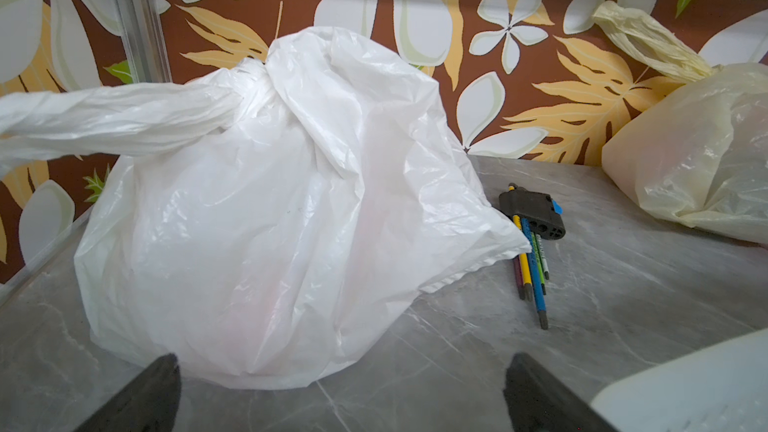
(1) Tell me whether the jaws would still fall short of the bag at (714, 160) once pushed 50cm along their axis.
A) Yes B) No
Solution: B)
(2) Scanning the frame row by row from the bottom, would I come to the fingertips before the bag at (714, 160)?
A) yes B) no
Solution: A)
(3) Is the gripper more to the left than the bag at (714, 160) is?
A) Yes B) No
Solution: A)
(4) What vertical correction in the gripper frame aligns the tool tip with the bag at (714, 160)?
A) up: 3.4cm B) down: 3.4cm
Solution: B)
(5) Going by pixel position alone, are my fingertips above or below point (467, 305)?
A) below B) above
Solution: A)
